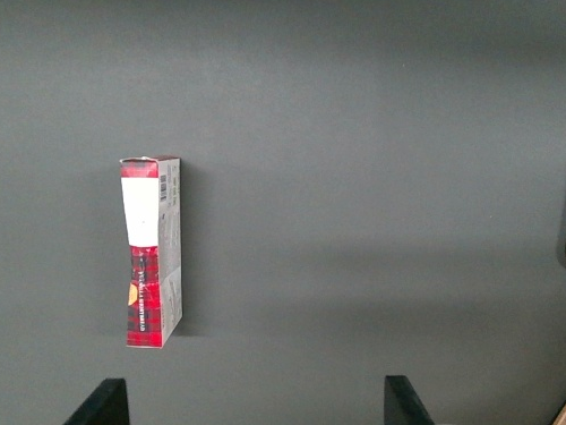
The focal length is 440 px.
The point at x=419, y=213 is at a depth of fifty-four centimetres.
The point at x=22, y=367 lies at a distance from the point at x=119, y=30 of about forty-five centimetres.
The distance between the camera and the point at x=22, y=367 comes out to fifty-seven centimetres.
Measured from the camera, the point at x=500, y=321 is fifty-six centimetres away.
The actual distance between the point at x=84, y=39 and the point at x=419, y=213 is close to forty-four centimetres.
